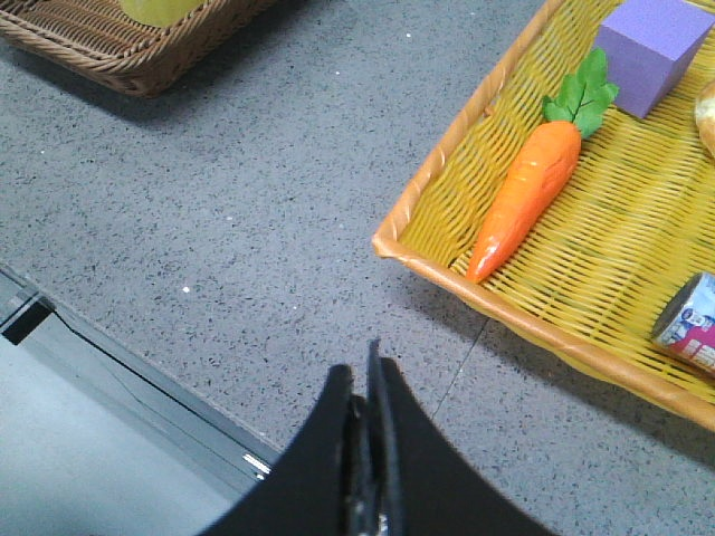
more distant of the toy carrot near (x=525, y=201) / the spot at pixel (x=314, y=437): toy carrot near (x=525, y=201)
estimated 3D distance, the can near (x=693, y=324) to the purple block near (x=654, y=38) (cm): 21.6
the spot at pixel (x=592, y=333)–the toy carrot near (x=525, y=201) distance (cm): 9.1
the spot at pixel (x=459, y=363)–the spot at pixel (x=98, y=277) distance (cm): 24.1
